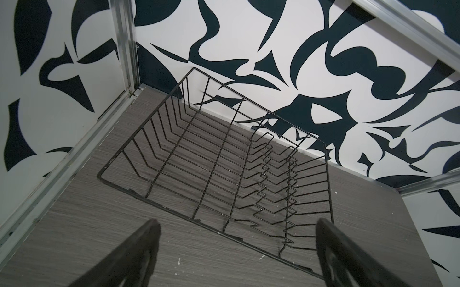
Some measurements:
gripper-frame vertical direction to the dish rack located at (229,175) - Down.
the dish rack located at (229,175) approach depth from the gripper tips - 29 centimetres.
